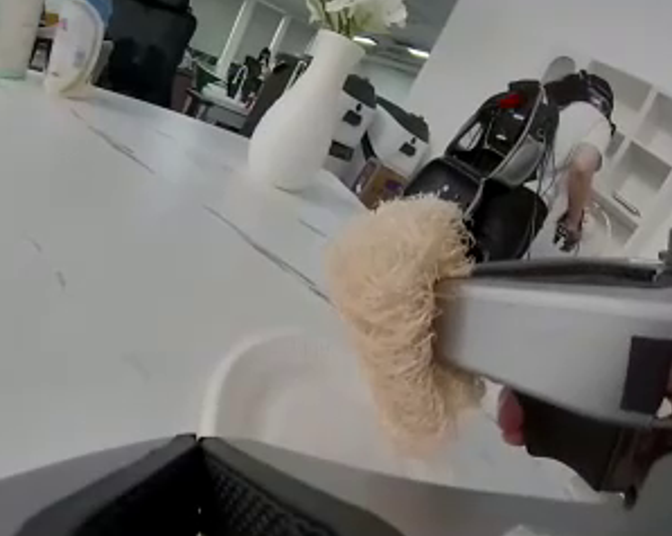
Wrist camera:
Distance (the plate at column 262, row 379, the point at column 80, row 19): 47.4 centimeters
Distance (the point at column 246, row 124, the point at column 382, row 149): 101.2 centimeters
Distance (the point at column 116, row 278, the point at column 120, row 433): 9.4 centimeters
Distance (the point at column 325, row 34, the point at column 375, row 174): 206.7 centimeters
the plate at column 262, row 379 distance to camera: 16.9 centimeters
